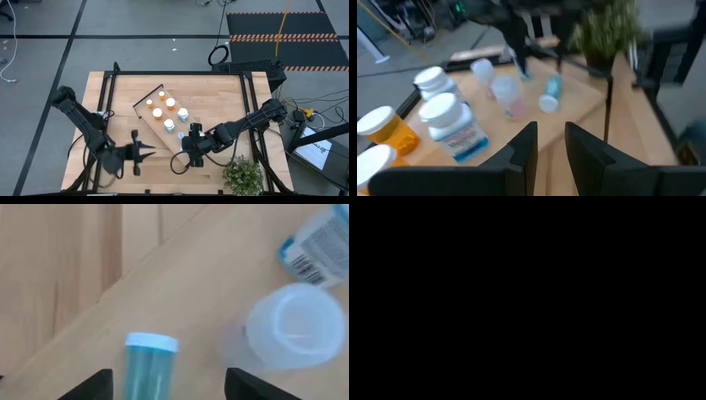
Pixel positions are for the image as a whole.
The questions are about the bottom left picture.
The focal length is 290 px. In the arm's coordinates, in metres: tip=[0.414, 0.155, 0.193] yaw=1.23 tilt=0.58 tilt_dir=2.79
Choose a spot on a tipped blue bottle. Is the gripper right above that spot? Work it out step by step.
Tipped blue bottle: at (145, 397)
Going straight down, the gripper lands at: (162, 382)
Offset right in the image: about -0.007 m
Offset up in the image: about -0.008 m
Image right, in the arm's axes = (cos(yaw), sin(yaw)) = (cos(1.23), sin(1.23)) = (0.334, 0.942)
Image up, in the arm's axes = (-sin(yaw), cos(yaw)) = (-0.942, 0.334)
Move = offset right * image right + offset up * image up = -0.007 * (0.334, 0.942) + (-0.008) * (-0.942, 0.334) = (0.005, -0.009) m
New position = tip + move = (0.414, 0.155) + (0.005, -0.009) = (0.419, 0.146) m
Length of the move = sqrt(0.005^2 + (-0.009)^2) = 0.010 m
Lined up (within 0.02 m)? 0.010 < 0.02, so yes
